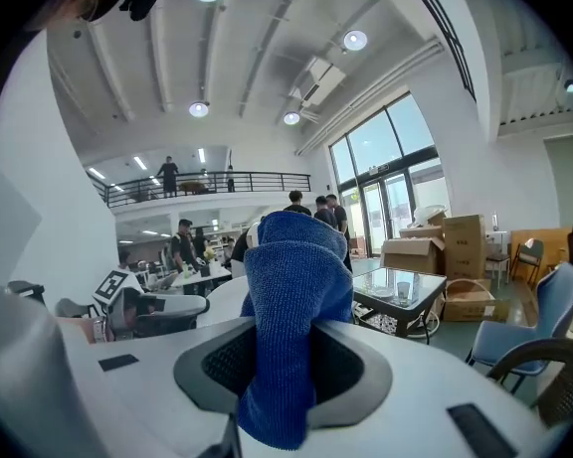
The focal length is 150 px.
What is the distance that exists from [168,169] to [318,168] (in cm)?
556.5

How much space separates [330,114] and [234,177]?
4047 millimetres

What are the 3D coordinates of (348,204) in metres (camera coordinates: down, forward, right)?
(-0.926, 5.240, 2.253)

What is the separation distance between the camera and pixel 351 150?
4833 millimetres

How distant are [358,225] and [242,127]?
5.799 m

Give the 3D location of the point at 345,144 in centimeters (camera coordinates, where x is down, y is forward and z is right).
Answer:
(-314.6, 501.9, 216.2)

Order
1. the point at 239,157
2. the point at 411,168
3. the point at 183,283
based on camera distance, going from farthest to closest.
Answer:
the point at 239,157
the point at 411,168
the point at 183,283

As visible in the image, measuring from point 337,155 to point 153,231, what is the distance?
8.249 m

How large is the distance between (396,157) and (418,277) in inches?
160.89

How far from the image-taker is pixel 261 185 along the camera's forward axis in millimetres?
5588

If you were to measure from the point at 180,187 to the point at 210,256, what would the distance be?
4.317 metres

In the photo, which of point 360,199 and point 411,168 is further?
point 360,199

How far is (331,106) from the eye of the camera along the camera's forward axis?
438.2cm

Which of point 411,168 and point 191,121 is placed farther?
point 191,121

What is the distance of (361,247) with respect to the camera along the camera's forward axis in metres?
4.765

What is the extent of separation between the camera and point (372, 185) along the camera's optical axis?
432.5cm

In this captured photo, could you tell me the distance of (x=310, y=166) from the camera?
6410mm

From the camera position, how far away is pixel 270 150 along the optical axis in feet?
19.398

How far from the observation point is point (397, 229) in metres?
3.705

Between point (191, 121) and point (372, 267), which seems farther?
point (191, 121)

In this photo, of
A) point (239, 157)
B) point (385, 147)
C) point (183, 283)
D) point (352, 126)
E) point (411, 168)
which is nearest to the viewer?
point (183, 283)

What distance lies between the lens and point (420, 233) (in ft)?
6.903

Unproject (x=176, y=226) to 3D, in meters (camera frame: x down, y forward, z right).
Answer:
(-0.148, 4.023, -3.371)
